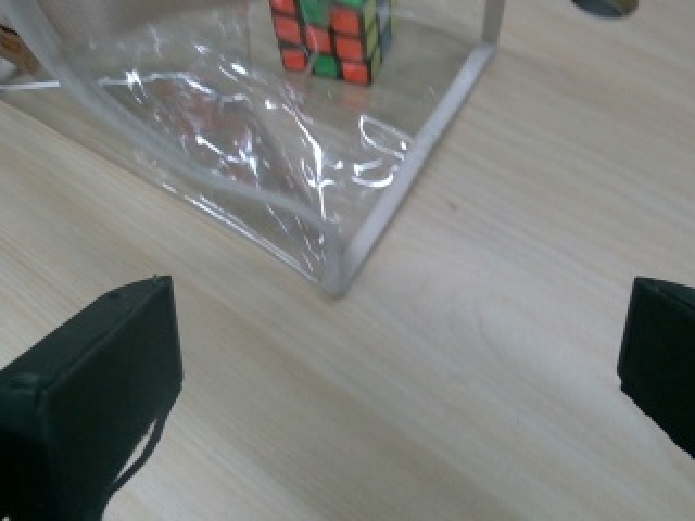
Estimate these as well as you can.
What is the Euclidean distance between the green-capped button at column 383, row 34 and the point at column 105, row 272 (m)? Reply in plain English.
I can't tell, because I don't see any green-capped button.
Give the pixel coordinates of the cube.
column 333, row 33
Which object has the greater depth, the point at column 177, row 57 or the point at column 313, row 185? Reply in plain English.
Measured from the camera, the farther of the point at column 177, row 57 and the point at column 313, row 185 is the point at column 177, row 57.
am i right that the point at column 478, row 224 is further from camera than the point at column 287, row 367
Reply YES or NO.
YES
